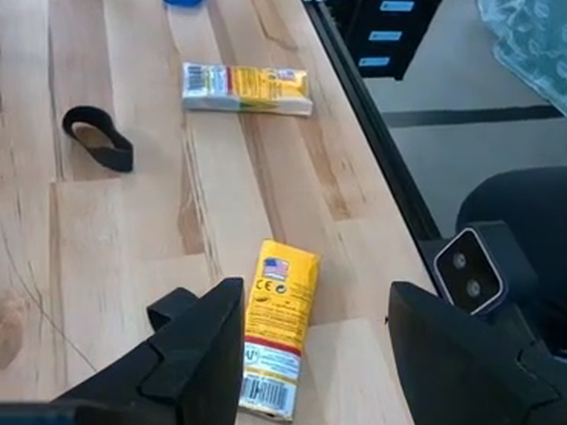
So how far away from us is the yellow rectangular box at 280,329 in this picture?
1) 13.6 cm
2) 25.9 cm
2)
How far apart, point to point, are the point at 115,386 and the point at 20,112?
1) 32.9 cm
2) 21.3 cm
1)
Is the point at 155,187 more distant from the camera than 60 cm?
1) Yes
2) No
2)
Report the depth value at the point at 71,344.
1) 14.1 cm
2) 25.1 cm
2)
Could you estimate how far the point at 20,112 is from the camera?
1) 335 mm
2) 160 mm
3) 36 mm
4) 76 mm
1)
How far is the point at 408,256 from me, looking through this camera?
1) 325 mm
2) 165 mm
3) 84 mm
1)
